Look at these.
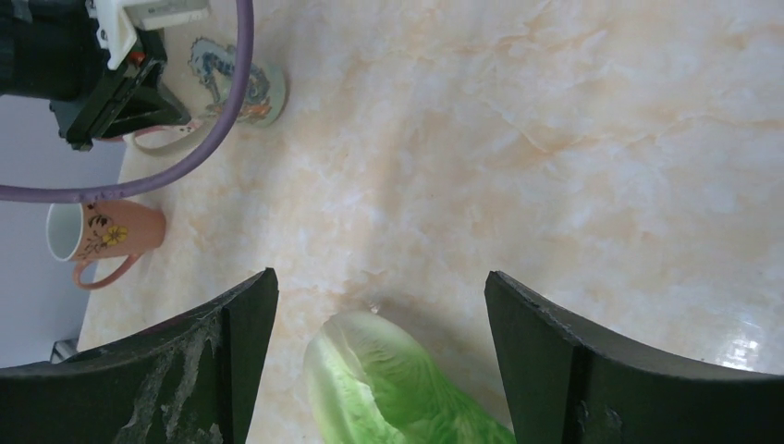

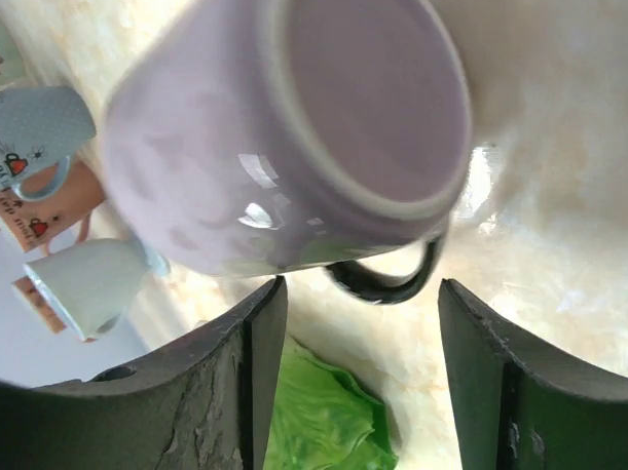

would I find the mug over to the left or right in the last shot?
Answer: left
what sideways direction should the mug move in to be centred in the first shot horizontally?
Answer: right
